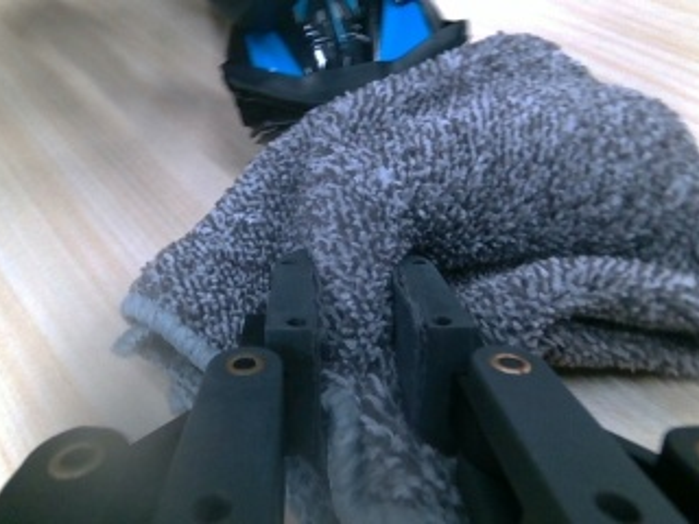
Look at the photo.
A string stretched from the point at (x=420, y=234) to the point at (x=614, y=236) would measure 3.7cm.
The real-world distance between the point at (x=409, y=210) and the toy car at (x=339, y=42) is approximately 7.1cm.
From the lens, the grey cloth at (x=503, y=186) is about 9.3cm away.
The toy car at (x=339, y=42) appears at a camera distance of 13.7cm.
